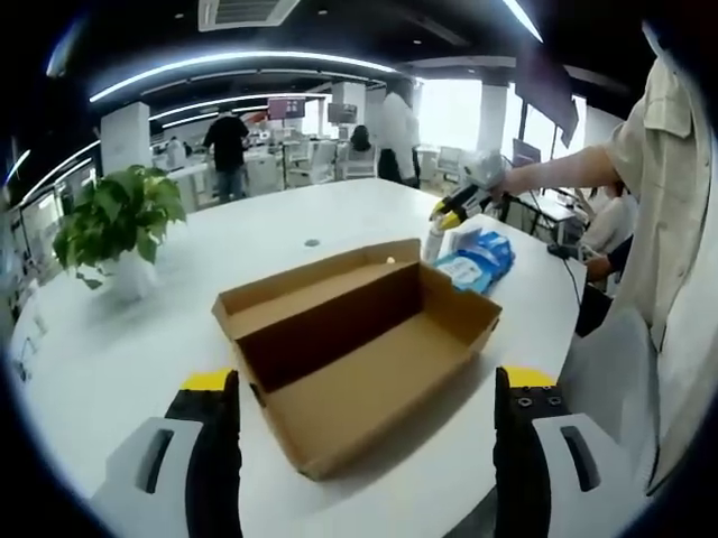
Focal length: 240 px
**Question:** Is the brown cardboard shoe box seen at (376, 365) less than 7 inches from the camera?
**Answer:** No

**Question:** Is the spot at pixel (228, 344) less than 30 inches from the camera?
**Answer:** Yes

**Question:** Is the spot at pixel (173, 358) less than 6 inches from the camera?
**Answer:** No

**Question:** Is the spot at pixel (414, 85) less than 390 inches from the camera?
**Answer:** Yes

**Question:** Is the spot at pixel (362, 82) less than 150 inches from the camera?
**Answer:** No

**Question:** Is the spot at pixel (471, 331) less than 7 inches from the camera?
**Answer:** No

**Question:** What's the distance from my viewpoint to the spot at pixel (340, 390)? (in inches) Round it.
**Answer:** 10 inches

